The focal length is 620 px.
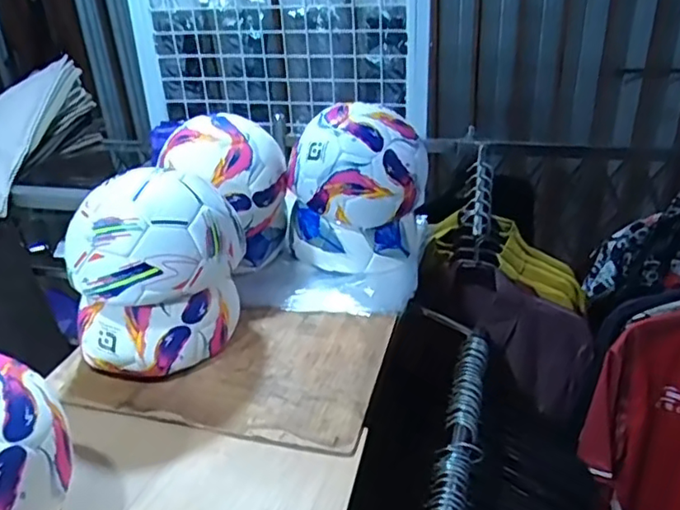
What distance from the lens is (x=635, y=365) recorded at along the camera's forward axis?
0.972m

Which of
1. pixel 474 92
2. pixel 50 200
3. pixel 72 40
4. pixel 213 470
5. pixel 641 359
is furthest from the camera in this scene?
pixel 72 40

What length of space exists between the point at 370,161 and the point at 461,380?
0.371 m

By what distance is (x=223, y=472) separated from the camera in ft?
2.124

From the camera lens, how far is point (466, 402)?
3.013 ft

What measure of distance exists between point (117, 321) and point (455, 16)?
1.875 metres

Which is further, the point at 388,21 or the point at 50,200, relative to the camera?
the point at 50,200

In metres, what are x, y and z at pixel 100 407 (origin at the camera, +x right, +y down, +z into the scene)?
(-0.285, 0.182, 0.736)

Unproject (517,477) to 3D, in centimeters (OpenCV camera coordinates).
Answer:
(27.7, 34.8, 96.8)

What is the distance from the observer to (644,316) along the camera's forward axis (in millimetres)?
995

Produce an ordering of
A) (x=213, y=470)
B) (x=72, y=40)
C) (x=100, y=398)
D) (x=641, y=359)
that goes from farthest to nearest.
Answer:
(x=72, y=40)
(x=641, y=359)
(x=100, y=398)
(x=213, y=470)

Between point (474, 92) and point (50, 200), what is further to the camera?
point (474, 92)

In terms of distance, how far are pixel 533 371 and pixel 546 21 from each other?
5.228 feet

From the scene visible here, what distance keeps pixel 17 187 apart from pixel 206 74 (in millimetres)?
494

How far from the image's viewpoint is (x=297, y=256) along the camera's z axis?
3.310ft

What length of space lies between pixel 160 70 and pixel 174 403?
0.880m

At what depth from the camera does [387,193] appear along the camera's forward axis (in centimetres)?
87.5

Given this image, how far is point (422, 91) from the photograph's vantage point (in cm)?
127.6

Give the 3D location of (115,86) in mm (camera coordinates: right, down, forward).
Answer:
(-984, -738, 2696)

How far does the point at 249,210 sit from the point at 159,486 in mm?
411

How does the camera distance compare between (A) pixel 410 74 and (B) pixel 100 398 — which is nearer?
(B) pixel 100 398

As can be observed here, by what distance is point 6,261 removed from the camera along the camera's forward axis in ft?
4.713

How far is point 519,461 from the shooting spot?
3.286 feet
